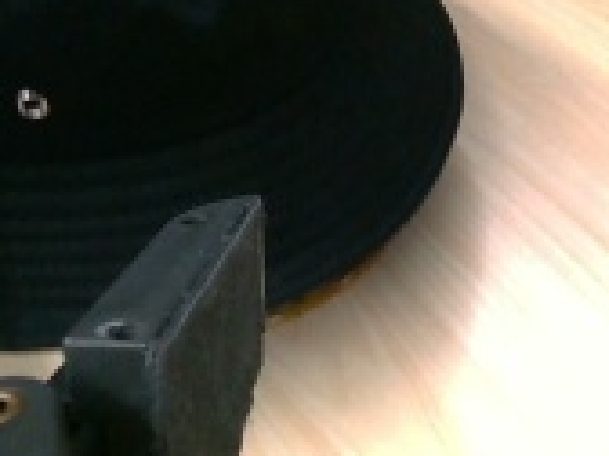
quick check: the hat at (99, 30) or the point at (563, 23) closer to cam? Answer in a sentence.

Of the hat at (99, 30) and the point at (563, 23), the lower depth value goes to the hat at (99, 30).

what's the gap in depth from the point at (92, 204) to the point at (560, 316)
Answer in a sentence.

The point at (560, 316) is farther from the camera than the point at (92, 204) by 5.3 centimetres.

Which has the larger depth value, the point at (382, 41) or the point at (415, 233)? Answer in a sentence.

Comparing how far the point at (382, 41) and the point at (415, 233) are from the camera, the farther is the point at (415, 233).

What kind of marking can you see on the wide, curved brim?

It has faint curved lines of stitching running along it.

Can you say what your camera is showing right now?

I see what looks like a black fabric hat with a stitched brim and a small metal eyelet, lying on a light wood-grain surface, with a dark gripper finger in front of it.

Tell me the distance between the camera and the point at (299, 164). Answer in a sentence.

From where the picture was taken, the point at (299, 164) is about 28.0 centimetres away.

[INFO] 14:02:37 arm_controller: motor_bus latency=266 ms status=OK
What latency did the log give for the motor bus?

266 ms

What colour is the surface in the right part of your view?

It is a pale, light wood colour.

